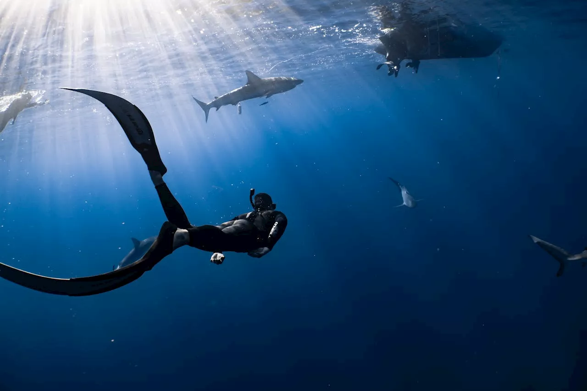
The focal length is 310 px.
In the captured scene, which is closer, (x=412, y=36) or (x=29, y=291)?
(x=412, y=36)

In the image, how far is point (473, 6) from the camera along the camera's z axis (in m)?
16.2

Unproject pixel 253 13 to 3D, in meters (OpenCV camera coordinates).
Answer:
(-1.83, -8.42, 14.22)

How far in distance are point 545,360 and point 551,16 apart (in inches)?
817

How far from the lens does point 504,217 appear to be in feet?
89.6

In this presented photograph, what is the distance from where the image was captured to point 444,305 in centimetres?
1897

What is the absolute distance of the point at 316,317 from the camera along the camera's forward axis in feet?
65.5

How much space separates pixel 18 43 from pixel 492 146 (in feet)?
178

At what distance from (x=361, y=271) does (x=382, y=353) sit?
7117 millimetres

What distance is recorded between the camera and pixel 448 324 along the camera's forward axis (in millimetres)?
17562

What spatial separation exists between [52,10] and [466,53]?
1818 centimetres

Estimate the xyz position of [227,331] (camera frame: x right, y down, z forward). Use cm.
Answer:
(-433, 890, 2014)

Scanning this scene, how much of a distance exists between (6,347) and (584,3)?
45.2m

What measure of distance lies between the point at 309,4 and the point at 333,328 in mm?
17568

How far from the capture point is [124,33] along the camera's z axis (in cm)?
1431

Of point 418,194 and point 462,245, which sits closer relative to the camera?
point 462,245

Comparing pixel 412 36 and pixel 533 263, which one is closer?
pixel 412 36

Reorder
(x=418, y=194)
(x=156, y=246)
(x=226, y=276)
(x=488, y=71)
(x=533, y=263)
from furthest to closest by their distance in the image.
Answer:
1. (x=488, y=71)
2. (x=418, y=194)
3. (x=226, y=276)
4. (x=533, y=263)
5. (x=156, y=246)

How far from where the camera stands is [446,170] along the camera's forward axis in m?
46.1

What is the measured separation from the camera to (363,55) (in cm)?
2695

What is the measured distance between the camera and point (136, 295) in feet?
89.6

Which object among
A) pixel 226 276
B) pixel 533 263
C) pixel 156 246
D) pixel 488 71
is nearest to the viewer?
pixel 156 246

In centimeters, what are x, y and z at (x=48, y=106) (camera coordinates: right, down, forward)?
(-1904, -691, 2395)
